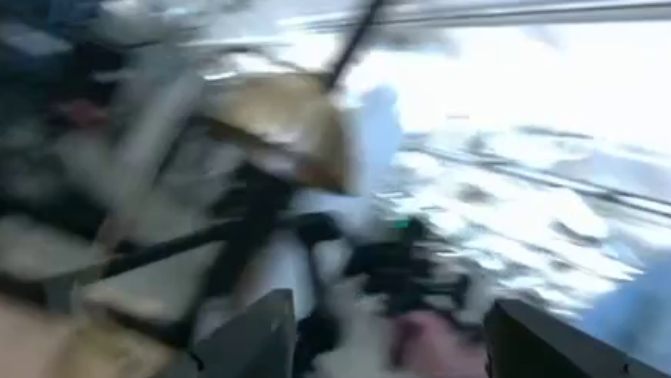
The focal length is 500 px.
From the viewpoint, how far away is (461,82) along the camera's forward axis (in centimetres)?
209.6

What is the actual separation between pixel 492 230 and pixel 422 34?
878 millimetres

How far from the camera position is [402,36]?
2.134 m

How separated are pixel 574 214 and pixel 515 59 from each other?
678mm

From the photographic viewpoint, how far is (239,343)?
0.250 ft

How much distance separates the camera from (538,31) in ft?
6.197

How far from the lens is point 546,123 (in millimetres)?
1959

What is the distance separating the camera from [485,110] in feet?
6.827

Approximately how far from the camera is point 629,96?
5.742 feet

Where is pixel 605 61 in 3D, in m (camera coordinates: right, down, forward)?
(0.952, -0.450, 1.770)

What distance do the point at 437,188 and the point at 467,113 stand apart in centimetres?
34.0

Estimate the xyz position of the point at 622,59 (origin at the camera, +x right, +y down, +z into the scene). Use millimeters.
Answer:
(990, -446, 1730)

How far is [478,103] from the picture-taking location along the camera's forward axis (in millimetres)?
2087

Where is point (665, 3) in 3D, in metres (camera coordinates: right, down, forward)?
(1.019, -0.571, 1.552)

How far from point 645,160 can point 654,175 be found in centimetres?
6.9

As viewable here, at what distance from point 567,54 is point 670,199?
0.645 metres

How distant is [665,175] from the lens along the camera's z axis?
1.771 metres

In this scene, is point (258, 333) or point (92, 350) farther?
point (92, 350)

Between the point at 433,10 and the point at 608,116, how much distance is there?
2.498 feet
